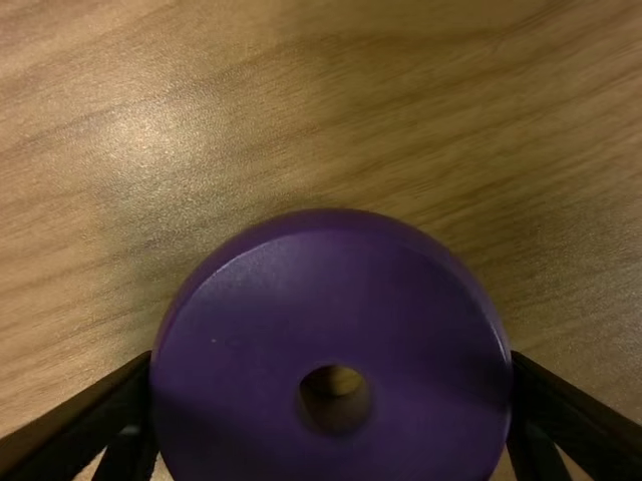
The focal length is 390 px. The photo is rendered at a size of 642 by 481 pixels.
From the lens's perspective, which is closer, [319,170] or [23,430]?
[23,430]

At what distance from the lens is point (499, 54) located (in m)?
0.09

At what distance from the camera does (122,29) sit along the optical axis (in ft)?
0.28

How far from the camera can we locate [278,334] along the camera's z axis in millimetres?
76

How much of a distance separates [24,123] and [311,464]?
97 mm

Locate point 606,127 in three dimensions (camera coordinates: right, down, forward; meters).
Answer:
(0.066, -0.026, 0.090)

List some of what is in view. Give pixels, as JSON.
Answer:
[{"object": "purple ring", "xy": [331, 292]}]

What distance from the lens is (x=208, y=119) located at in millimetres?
88

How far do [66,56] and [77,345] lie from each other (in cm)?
6.7

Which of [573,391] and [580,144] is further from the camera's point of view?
[580,144]

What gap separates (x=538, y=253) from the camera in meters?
0.09

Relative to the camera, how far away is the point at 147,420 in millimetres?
81

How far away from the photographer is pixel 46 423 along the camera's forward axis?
0.06m

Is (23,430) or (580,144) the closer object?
(23,430)

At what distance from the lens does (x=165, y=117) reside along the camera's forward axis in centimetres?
8.8

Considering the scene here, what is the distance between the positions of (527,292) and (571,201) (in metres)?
0.02

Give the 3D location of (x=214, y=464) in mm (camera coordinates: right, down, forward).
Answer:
(-22, 46, 78)

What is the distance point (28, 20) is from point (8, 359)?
0.08 metres
